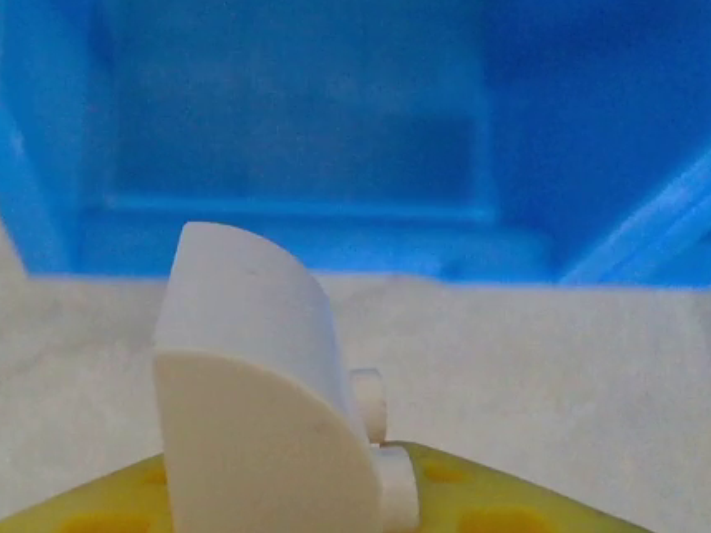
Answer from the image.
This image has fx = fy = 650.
Taking depth into account, the surface at (277, 341) and the surface at (148, 416) are 17.5 cm apart.
Between the surface at (15, 204) and the surface at (148, 416), the one that comes first in depth is the surface at (15, 204).
In the comparison between the surface at (481, 105) and the surface at (277, 341), the closer to the camera is the surface at (277, 341).
